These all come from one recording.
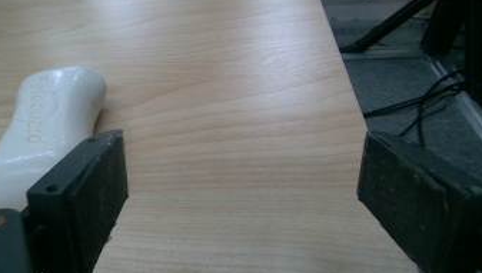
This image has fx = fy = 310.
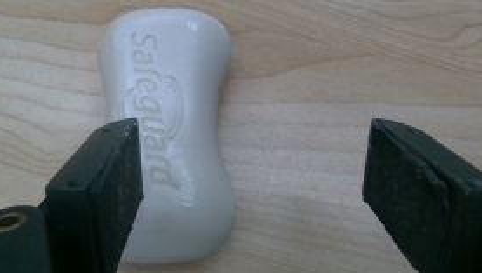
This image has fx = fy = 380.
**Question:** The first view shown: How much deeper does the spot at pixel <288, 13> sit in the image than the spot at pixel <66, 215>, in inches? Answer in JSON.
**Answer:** {"value_in": 7.7}

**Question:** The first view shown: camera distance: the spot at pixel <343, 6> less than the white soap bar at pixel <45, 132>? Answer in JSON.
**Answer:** {"value": false}

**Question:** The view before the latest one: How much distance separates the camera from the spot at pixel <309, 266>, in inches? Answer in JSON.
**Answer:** {"value_in": 4.7}

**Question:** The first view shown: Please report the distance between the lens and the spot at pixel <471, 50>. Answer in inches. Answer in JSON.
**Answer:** {"value_in": 40.3}

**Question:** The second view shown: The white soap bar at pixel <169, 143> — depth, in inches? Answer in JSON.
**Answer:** {"value_in": 4.7}

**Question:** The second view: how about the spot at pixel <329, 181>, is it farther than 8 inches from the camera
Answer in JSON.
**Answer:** {"value": false}

